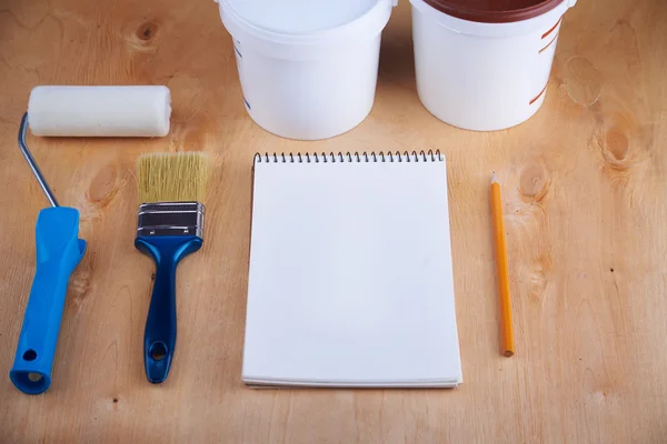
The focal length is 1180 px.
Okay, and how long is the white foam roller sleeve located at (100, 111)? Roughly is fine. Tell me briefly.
114mm or so.
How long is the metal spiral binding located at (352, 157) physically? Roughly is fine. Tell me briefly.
Probably 148mm.
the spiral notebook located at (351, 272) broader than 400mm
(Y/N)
N.
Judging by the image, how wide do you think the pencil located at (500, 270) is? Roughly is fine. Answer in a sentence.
It measures about 8mm.
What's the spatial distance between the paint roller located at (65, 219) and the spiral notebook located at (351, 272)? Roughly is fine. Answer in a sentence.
My estimate is 217mm.
